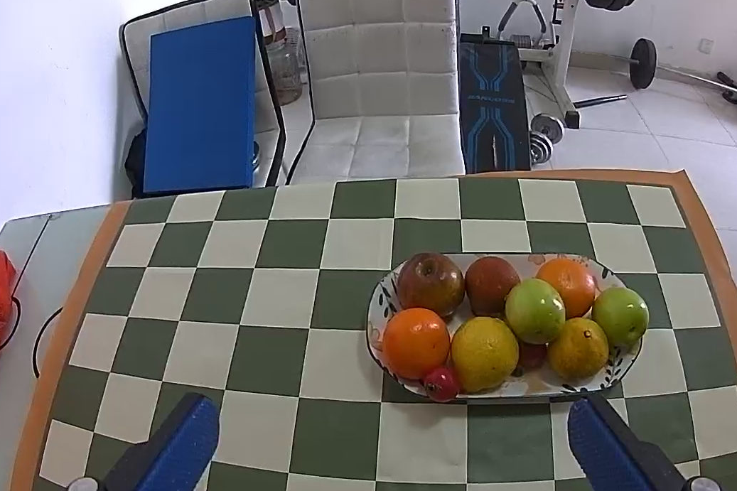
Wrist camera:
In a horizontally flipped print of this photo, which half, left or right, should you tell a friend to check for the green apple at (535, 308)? Left.
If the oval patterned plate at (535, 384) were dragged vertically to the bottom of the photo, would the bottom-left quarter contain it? No.
